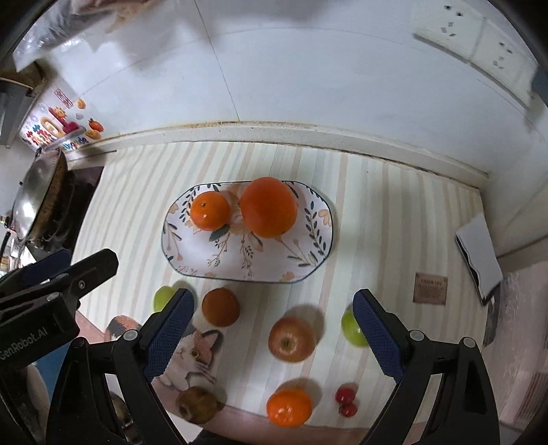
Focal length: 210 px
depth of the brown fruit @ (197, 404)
21.4 cm

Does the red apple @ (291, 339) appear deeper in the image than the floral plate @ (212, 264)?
nope

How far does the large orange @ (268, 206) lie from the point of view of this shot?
26.5 cm

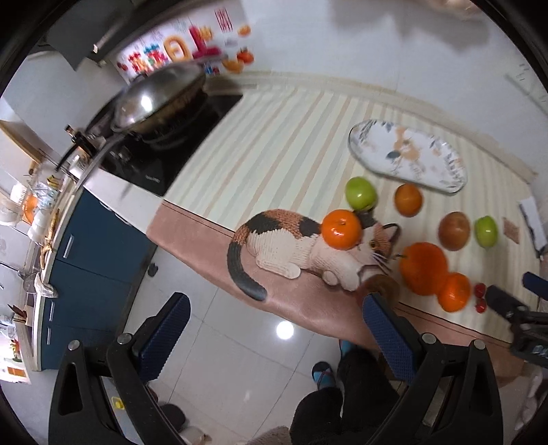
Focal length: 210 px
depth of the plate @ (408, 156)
36.0 cm

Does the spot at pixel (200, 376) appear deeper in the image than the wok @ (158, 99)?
yep

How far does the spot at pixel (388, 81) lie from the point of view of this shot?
37.3 cm

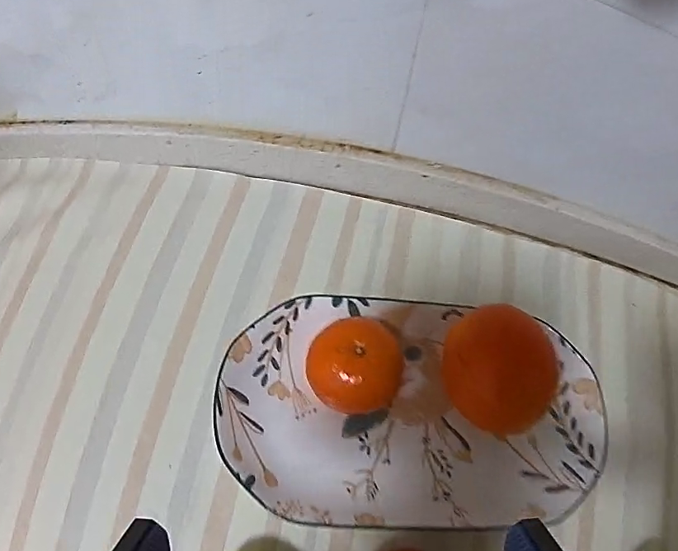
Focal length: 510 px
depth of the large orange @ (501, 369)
28.7 cm

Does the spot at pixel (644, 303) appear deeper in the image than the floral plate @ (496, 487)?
yep

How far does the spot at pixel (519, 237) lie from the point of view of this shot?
44.0 cm

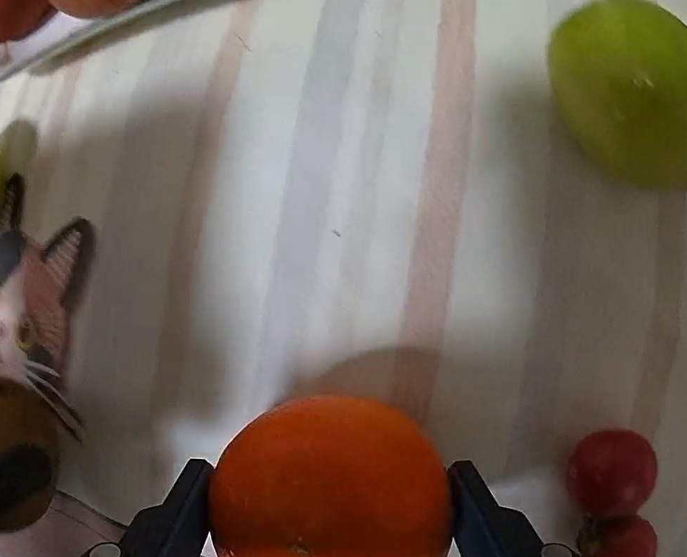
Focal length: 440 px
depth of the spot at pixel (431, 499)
8.8 cm

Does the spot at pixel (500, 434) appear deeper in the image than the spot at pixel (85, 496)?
nope

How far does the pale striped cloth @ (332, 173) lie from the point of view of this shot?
14.2 cm

